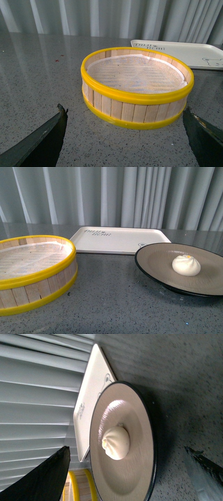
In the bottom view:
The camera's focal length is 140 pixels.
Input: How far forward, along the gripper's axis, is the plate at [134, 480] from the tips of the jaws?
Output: 0.061 m
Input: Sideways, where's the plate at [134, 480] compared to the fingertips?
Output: Right 0.027 m
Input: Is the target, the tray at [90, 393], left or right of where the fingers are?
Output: Left
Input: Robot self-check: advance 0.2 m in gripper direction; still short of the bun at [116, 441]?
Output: No
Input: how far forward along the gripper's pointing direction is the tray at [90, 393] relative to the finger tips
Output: 0.407 m
